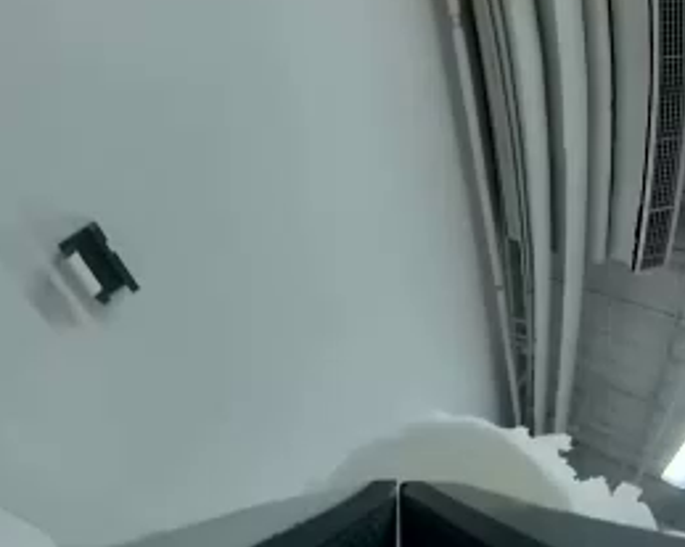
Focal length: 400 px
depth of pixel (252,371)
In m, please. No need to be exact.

That's 1.38 m.

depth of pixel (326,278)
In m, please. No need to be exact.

That's 1.50 m.

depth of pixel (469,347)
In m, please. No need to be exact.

That's 2.32 m.

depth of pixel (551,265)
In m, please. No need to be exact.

That's 1.92 m.

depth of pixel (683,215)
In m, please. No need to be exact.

That's 1.52 m.

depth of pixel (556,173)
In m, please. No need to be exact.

That's 1.63 m.

